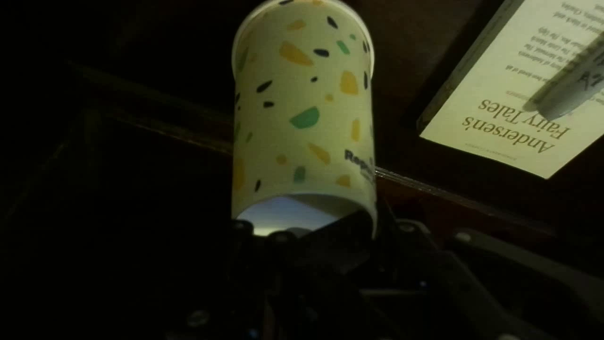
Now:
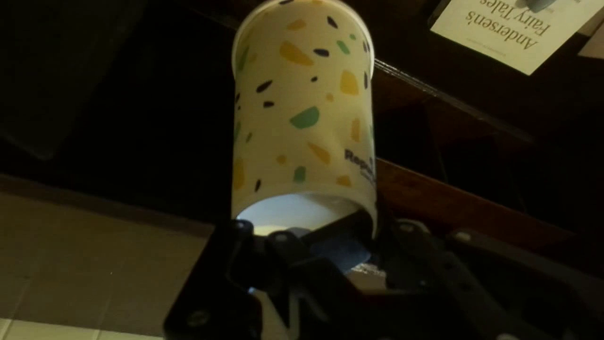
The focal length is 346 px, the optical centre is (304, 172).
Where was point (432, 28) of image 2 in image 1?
[422, 134]
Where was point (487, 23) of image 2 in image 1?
[489, 128]
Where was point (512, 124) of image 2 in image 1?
[530, 217]
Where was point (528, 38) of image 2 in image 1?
[543, 142]
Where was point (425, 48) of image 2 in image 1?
[417, 148]
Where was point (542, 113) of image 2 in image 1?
[565, 206]
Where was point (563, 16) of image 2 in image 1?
[586, 119]
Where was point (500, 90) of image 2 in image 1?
[512, 185]
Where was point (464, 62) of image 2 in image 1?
[465, 160]
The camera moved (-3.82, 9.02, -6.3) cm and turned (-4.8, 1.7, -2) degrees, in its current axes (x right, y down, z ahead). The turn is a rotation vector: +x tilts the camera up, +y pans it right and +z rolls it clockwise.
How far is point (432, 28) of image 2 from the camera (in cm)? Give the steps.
Match in image 1: (422, 134)
Lens distortion: small
With the camera's turn undone = (422, 134) rotated by (4.8, -1.7, 2) degrees = (414, 109)
Shift in y = 109 - 28 = 81 px
Pixels from centre = 109 - 172 = -63 px
Depth = (focal length · move down - pixels from centre · move ahead) / shift = (346 · 9.02 - (-63) · (-6.3)) / 81 = (3120.92 - 396.9) / 81 = 2724.02 / 81 = 33.6 cm
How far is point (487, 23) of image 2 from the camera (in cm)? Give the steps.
Match in image 1: (489, 128)
Lens distortion: small
With the camera's turn undone = (489, 128) rotated by (4.8, -1.7, 2) degrees = (480, 105)
Shift in y = 105 - 23 = 82 px
Pixels from centre = 105 - 172 = -67 px
Depth = (focal length · move down - pixels from centre · move ahead) / shift = (346 · 9.02 - (-67) · (-6.3)) / 82 = (3120.92 - 422.1) / 82 = 2698.82 / 82 = 32.9 cm
